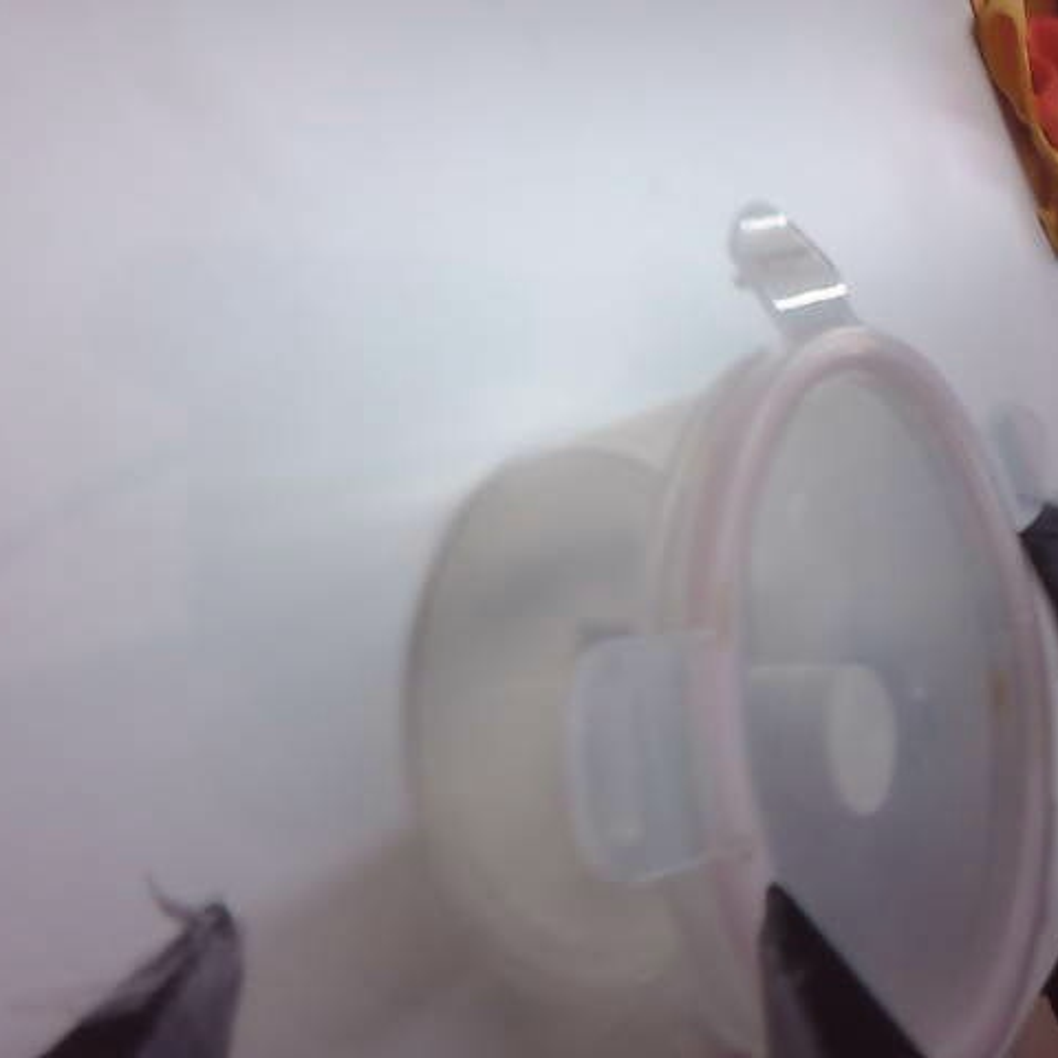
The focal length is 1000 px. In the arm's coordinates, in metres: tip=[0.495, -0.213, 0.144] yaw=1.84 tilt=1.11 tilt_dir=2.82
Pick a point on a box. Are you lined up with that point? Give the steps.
Box: pixel (512, 706)
Spot straight below the gripper: (67, 898)
Offset right in the picture ≈ 0.093 m
Offset up in the picture ≈ 0.042 m
Picture right, in the arm's axes = (cos(yaw), sin(yaw)) = (cos(1.84), sin(1.84)) = (-0.266, 0.964)
Picture up, in the arm's axes = (-sin(yaw), cos(yaw)) = (-0.964, -0.266)
Move = offset right * picture right + offset up * picture up = 0.093 * (-0.266, 0.964) + 0.042 * (-0.964, -0.266) = (-0.065, 0.078) m
New position = tip + move = (0.495, -0.213) + (-0.065, 0.078) = (0.430, -0.135) m
Length of the move = sqrt((-0.065)^2 + 0.078^2) = 0.102 m
Lined up (within 0.02 m)? 0.102 >= 0.02, so no
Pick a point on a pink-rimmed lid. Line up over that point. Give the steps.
Pink-rimmed lid: pixel (862, 686)
Spot straight below the gripper: (67, 898)
Offset right in the picture ≈ 0.134 m
Offset up in the picture ≈ 0.046 m
Picture right, in the arm's axes = (cos(yaw), sin(yaw)) = (cos(1.84), sin(1.84)) = (-0.266, 0.964)
Picture up, in the arm's axes = (-sin(yaw), cos(yaw)) = (-0.964, -0.266)
Move = offset right * picture right + offset up * picture up = 0.134 * (-0.266, 0.964) + 0.046 * (-0.964, -0.266) = (-0.080, 0.117) m
New position = tip + move = (0.495, -0.213) + (-0.080, 0.117) = (0.415, -0.096) m
Length of the move = sqrt((-0.080)^2 + 0.117^2) = 0.142 m
Lined up before the move (within 0.02 m)? 0.142 >= 0.02, so no
